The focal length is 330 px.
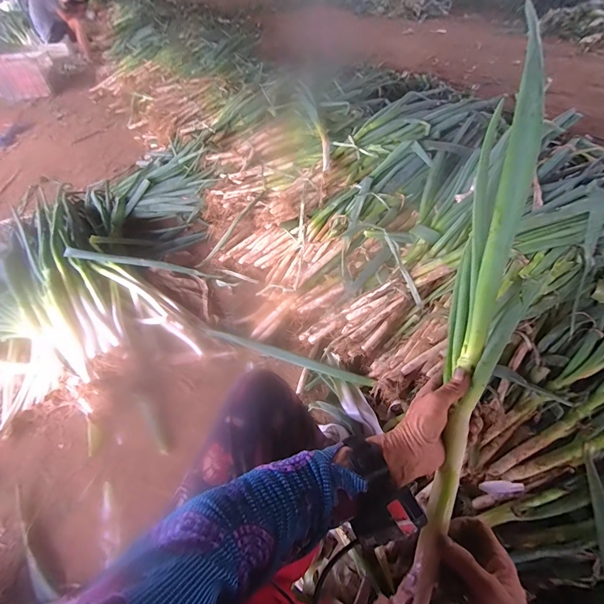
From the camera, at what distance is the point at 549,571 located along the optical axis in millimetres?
622

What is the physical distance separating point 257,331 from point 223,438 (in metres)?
0.609

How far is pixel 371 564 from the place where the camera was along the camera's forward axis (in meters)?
0.656

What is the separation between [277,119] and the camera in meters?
1.475

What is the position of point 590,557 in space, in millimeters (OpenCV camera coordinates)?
(542, 480, 622)

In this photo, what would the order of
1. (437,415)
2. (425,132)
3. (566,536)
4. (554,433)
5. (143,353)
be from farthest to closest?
(425,132)
(143,353)
(554,433)
(566,536)
(437,415)

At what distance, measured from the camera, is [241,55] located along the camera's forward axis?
2273 mm

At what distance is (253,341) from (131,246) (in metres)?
0.649

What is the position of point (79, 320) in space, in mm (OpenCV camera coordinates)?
(-693, 58, 1028)

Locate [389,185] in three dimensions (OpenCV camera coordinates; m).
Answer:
(0.289, -0.385, 1.090)

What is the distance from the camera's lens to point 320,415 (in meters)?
0.897

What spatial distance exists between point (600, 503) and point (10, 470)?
1374 mm

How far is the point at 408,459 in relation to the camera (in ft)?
1.176

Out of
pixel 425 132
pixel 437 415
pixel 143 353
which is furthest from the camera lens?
pixel 425 132

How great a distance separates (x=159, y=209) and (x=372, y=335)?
3.483 feet

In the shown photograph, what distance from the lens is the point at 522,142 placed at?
0.429 metres

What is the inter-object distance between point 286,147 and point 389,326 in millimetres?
863

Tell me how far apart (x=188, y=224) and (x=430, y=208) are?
38.28 inches

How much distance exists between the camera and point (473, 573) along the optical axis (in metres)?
0.344

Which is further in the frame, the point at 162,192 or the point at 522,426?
the point at 162,192

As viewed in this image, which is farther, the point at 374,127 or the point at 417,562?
the point at 374,127

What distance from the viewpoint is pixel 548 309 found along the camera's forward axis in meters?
0.847
